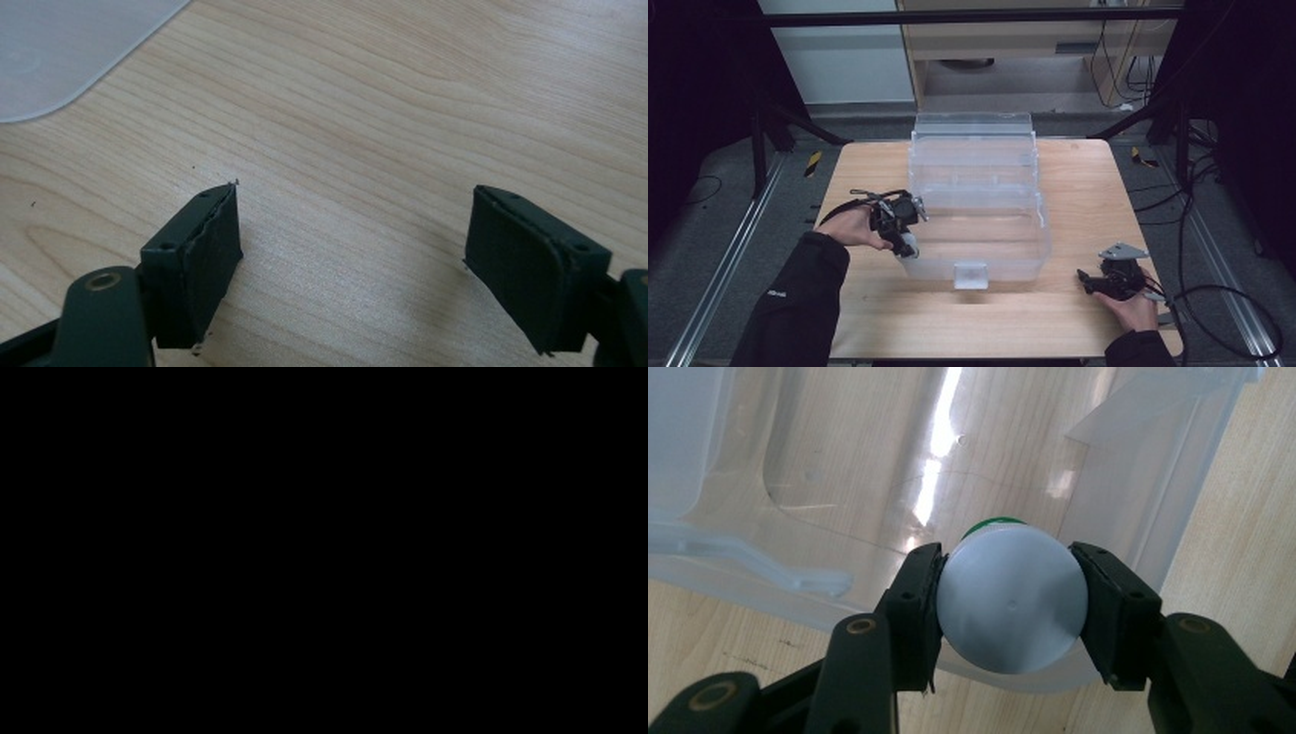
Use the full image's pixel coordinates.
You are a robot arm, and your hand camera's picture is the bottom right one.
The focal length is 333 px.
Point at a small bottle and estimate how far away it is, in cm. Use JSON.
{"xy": [1012, 596], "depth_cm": 8.0}
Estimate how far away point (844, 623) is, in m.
0.07
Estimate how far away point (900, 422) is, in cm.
18.4
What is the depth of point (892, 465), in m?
0.19
